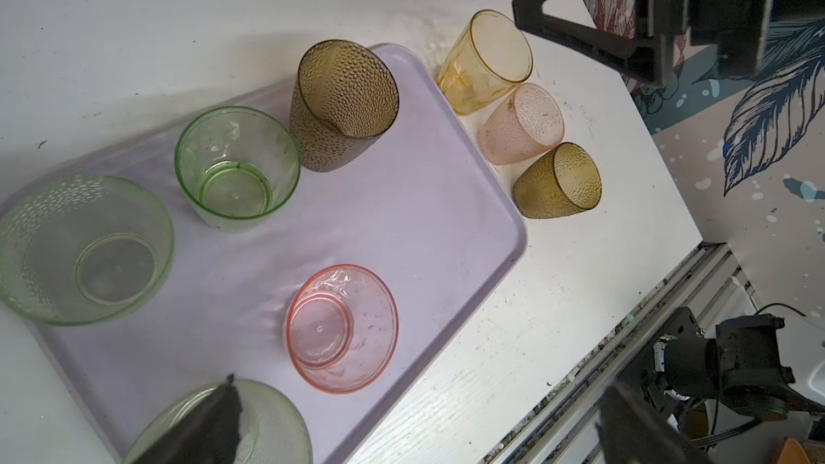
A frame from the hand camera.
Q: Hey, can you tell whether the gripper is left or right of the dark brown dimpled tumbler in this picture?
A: right
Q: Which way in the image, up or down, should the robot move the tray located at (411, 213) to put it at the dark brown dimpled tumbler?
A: up
